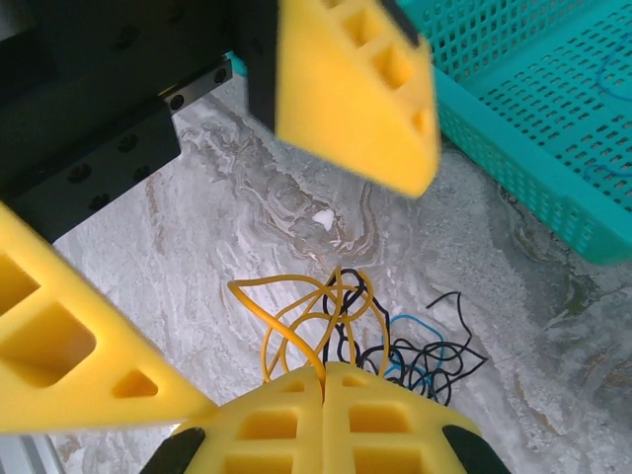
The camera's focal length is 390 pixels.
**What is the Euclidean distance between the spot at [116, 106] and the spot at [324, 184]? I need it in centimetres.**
Around 26.4cm.

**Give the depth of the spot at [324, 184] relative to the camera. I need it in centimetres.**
Around 36.1cm.

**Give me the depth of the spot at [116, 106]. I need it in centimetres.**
Around 10.5cm.

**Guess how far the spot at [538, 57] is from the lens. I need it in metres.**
Around 0.357m.

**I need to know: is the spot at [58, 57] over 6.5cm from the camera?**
Yes.

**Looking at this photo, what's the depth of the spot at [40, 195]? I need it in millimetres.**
Around 100mm.

